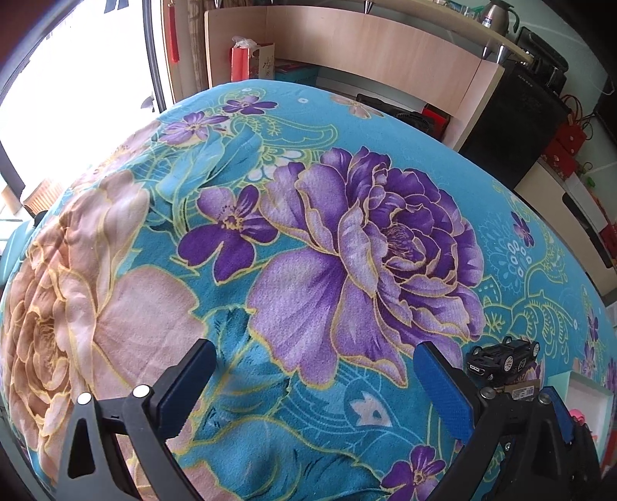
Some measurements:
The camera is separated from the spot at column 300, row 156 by 19.3 centimetres.
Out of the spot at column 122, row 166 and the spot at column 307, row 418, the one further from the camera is the spot at column 122, row 166.
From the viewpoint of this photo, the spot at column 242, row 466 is 8.9 centimetres away.
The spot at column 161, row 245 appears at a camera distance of 13.5 centimetres.
